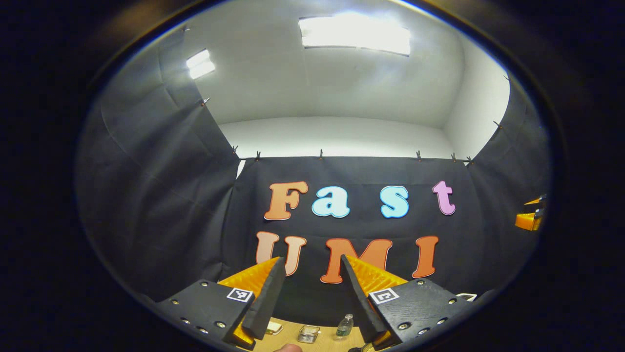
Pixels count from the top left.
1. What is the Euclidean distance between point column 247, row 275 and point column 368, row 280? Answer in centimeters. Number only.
8.5
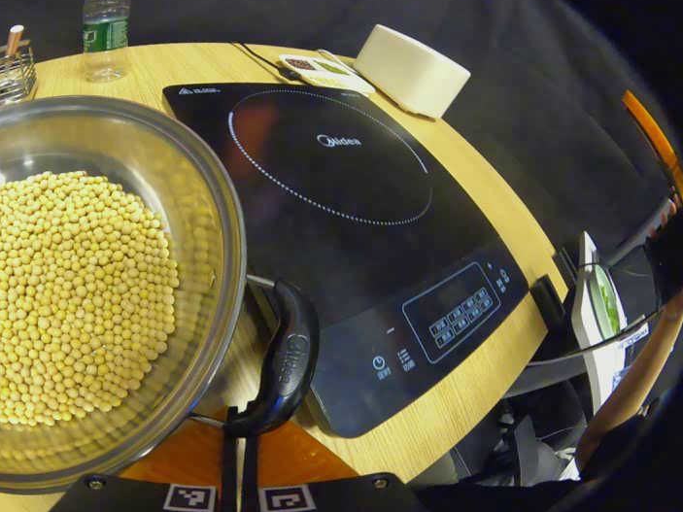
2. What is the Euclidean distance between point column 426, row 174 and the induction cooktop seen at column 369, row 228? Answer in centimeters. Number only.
12.4
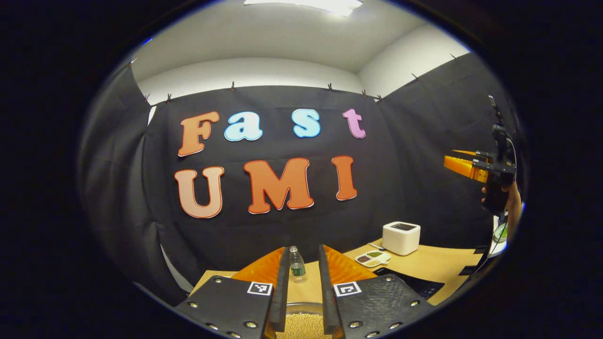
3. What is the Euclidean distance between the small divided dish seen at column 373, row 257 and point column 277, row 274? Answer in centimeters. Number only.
71.4
